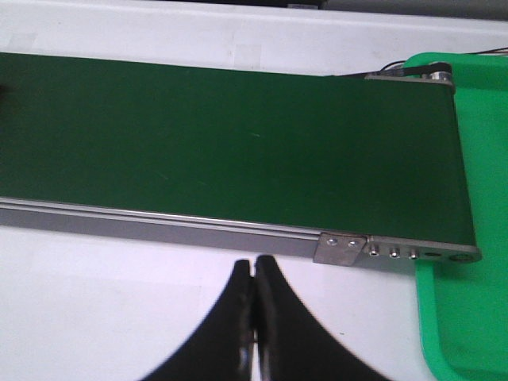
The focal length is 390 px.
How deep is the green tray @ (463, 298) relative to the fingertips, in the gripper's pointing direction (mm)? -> About 175 millimeters.
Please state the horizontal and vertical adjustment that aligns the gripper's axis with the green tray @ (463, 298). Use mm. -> I'd say 171 millimeters to the right and 134 millimeters down.
